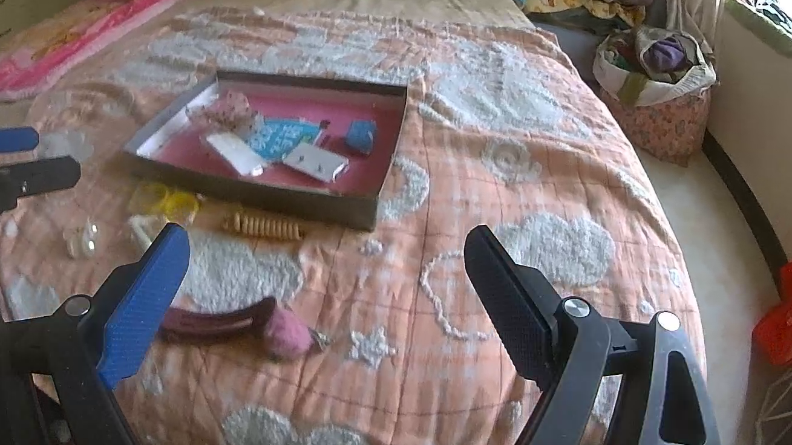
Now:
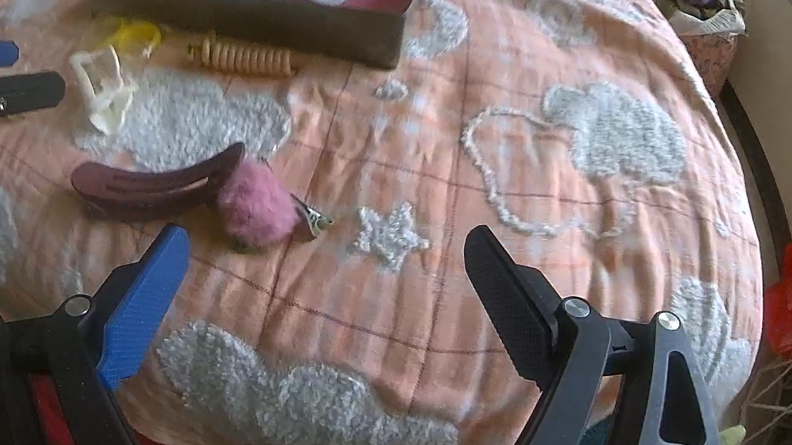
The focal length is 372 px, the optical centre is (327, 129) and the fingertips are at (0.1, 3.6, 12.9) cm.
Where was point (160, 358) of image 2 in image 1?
[223, 430]
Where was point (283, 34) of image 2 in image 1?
[292, 206]
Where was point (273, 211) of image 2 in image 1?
[297, 338]
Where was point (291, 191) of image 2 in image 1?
[307, 324]
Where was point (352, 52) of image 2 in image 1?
[343, 220]
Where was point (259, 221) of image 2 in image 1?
[289, 344]
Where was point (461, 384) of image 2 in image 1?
[423, 434]
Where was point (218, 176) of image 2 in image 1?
[260, 318]
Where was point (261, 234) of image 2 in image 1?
[291, 351]
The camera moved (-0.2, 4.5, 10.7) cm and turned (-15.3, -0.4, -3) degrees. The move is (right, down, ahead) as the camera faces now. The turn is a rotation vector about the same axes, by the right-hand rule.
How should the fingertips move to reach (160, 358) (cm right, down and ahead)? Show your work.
Same point in image 1: (223, 430)
Lens distortion: too large to triangulate
Depth by eye: about 14.6 cm
Right of the camera: about -8.4 cm
Down from the camera: about 11.5 cm
From the fingertips = (right, down, depth) - fingertips = (-8.4, 11.5, 14.6) - (0.1, 3.6, 12.9) = (-8.5, 7.9, 1.7) cm
Between the fingers? no
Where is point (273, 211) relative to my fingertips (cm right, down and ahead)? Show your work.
Same point in image 1: (297, 338)
Lens distortion: too large to triangulate
Depth by eye: about 15.7 cm
Right of the camera = (x - centre x) * depth / focal length = (273 - 327) * 15.7 / 372 = -2.3 cm
Down from the camera = (y - centre y) * depth / focal length = (211 - 129) * 15.7 / 372 = 3.5 cm
From the fingertips = (right, down, depth) - fingertips = (-2.3, 3.5, 15.7) - (0.1, 3.6, 12.9) = (-2.4, -0.1, 2.8) cm
Between the fingers? no
